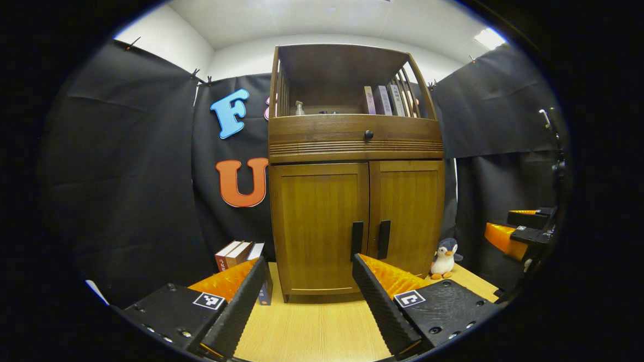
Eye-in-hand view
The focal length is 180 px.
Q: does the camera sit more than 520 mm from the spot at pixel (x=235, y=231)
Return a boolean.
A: True
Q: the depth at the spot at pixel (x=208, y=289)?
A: I'd estimate 74 mm.
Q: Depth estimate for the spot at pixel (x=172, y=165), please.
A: Looks like 673 mm.
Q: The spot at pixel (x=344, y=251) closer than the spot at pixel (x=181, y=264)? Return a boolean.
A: True
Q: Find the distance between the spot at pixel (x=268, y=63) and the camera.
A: 960 mm from the camera.
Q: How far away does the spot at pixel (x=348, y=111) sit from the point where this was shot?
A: Roughly 868 mm from the viewpoint.
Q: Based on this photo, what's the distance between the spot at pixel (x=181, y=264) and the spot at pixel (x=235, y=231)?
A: approx 423 mm
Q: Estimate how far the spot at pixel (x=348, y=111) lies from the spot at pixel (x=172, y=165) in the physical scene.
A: Just about 1007 mm.
